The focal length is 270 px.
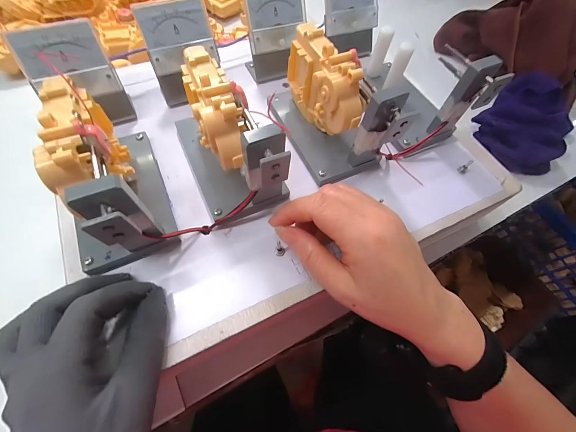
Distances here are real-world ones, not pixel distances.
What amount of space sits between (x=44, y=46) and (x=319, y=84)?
0.225 m

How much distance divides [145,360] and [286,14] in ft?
1.099

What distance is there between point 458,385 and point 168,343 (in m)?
0.207

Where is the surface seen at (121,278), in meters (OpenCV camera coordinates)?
(-0.117, 0.044, 0.190)

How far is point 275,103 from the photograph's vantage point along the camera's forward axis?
289mm

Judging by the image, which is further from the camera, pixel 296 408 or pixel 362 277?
pixel 296 408

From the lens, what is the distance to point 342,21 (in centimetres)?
30.9

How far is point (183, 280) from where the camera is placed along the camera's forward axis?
8.18 inches

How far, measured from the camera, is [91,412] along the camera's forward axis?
0.470ft

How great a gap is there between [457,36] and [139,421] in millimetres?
631

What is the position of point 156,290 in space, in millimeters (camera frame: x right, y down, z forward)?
(-91, 51, 188)

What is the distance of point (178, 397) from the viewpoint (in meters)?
0.228

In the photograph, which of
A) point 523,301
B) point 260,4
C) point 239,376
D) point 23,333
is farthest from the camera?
point 523,301

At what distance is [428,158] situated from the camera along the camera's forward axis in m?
0.280

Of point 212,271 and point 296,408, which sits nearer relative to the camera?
point 212,271

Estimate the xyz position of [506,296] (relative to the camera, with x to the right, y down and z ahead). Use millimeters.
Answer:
(756, 280, 939)

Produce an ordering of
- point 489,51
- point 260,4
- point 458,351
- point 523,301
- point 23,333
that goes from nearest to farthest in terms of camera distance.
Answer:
point 23,333 < point 458,351 < point 260,4 < point 489,51 < point 523,301

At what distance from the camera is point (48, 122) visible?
0.162 m

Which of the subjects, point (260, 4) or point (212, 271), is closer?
point (212, 271)

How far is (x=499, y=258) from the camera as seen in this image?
951 mm

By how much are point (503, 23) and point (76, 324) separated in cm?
61.8

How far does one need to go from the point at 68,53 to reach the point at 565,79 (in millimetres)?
617

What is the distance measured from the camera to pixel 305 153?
26.0cm
